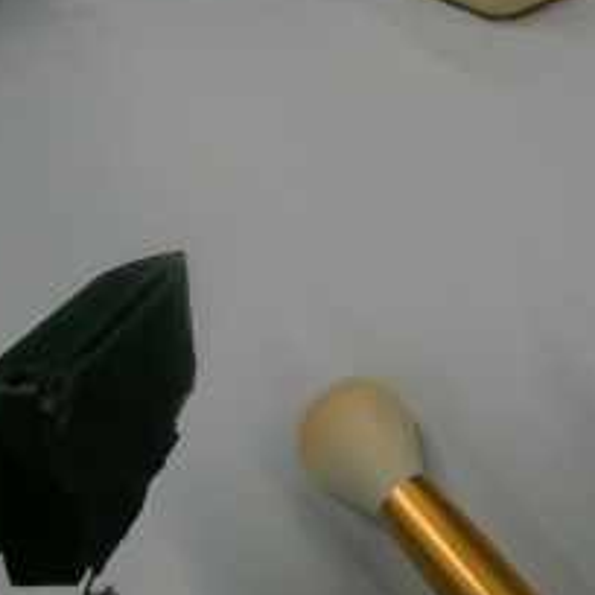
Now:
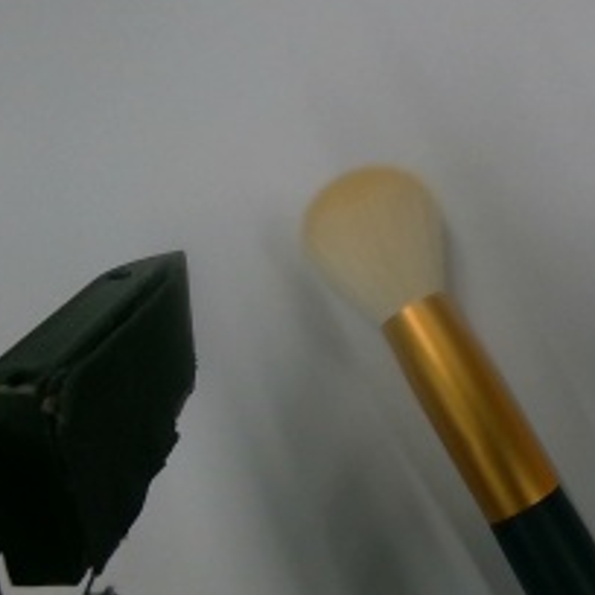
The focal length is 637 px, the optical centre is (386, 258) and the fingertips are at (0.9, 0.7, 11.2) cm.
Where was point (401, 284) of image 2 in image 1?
[388, 469]
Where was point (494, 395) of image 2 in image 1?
[484, 551]
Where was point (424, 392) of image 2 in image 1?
[422, 562]
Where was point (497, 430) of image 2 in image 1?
[494, 584]
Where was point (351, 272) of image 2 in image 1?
[343, 468]
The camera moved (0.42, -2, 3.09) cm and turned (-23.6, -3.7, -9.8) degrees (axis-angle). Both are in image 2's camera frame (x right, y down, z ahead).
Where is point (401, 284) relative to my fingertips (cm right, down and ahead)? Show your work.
Match in image 1: (388, 469)
Lens distortion: small
Corrected for the turn = (388, 469) rotated by (23.6, 3.7, 9.8) degrees = (416, 201)
Shift in y = 201 - 284 = -83 px
Pixels from centre = 201 - 258 = -57 px
Depth = (focal length × move down - pixels from centre × move ahead) / shift = (637 × (-2) - (-57) × 3.09) / (-83) = (-1274 - (-176.13)) / (-83) = -1097.87 / (-83) = 13.2 cm
Right of the camera = (x - centre x) × depth / focal length = (401 - 386) × 13.2 / 637 = 0.3 cm
Down from the camera = (y - centre y) × depth / focal length = (284 - 258) × 13.2 / 637 = 0.5 cm
From the fingertips = (right, down, depth) - fingertips = (0.3, 0.5, 13.2) - (0.9, 0.7, 11.2) = (-0.6, -0.2, 2.0) cm
Between the fingers? no
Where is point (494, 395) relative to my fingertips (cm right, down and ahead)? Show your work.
Match in image 1: (484, 551)
Lens distortion: small
Corrected for the turn = (484, 551) rotated by (23.6, 3.7, 9.8) degrees = (490, 287)
Shift in y = 287 - 395 = -108 px
Pixels from centre = 287 - 258 = 29 px
Depth = (focal length × move down - pixels from centre × move ahead) / shift = (637 × (-2) - 29 × 3.09) / (-108) = (-1274 - 89.61) / (-108) = -1363.61 / (-108) = 12.6 cm
Right of the camera = (x - centre x) × depth / focal length = (494 - 386) × 12.6 / 637 = 2.1 cm
Down from the camera = (y - centre y) × depth / focal length = (395 - 258) × 12.6 / 637 = 2.7 cm
From the fingertips = (right, down, depth) - fingertips = (2.1, 2.7, 12.6) - (0.9, 0.7, 11.2) = (1.2, 2.0, 1.4) cm
Between the fingers? no
